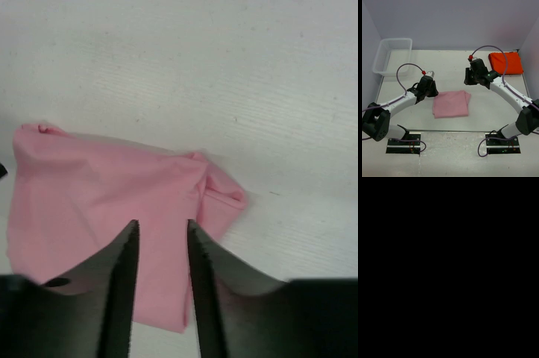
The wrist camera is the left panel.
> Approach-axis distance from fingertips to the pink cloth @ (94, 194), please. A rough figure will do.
~12 centimetres
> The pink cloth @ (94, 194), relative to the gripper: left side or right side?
left
